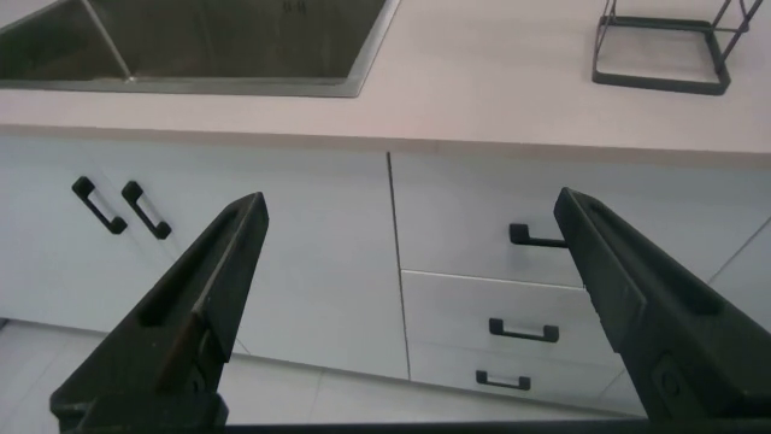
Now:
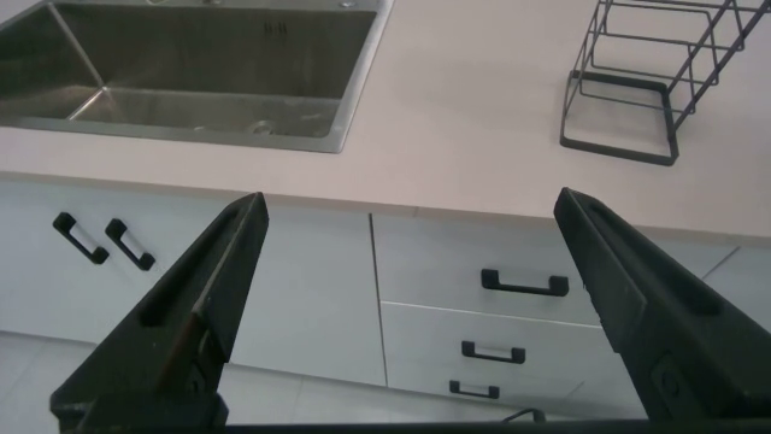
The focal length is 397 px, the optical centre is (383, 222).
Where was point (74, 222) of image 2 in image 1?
[92, 187]
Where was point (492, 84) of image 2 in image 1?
[515, 35]
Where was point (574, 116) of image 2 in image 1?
[606, 57]
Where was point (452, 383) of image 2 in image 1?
[479, 374]
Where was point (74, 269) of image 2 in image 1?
[91, 243]
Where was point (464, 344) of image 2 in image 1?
[491, 322]
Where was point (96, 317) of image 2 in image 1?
[116, 302]
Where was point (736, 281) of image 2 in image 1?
out of view
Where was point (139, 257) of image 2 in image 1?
[156, 225]
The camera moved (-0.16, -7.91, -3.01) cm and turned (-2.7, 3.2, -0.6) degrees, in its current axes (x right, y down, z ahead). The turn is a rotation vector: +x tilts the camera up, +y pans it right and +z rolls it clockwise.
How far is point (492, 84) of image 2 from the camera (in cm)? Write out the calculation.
Same point in image 1: (515, 35)
Lens distortion: small
Corrected for the turn = (515, 35) rotated by (2.7, -3.2, 0.6) degrees = (496, 16)
Disparity in y = 16 - 84 = -68 px
Pixels from centre = 16 - 222 = -206 px
Depth = (focal length × move down - pixels from centre × move ahead) / disparity = (397 × (-7.91) - (-206) × (-3.01)) / (-68) = (-3140.27 - 620.06) / (-68) = -3760.33 / (-68) = 55.3 cm
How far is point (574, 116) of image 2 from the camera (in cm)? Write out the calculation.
Same point in image 1: (606, 57)
Lens distortion: small
Corrected for the turn = (606, 57) rotated by (2.7, -3.2, 0.6) degrees = (584, 42)
Disparity in y = 42 - 116 = -74 px
Pixels from centre = 42 - 222 = -180 px
Depth = (focal length × move down - pixels from centre × move ahead) / disparity = (397 × (-7.91) - (-180) × (-3.01)) / (-74) = (-3140.27 - 541.8) / (-74) = -3682.07 / (-74) = 49.8 cm
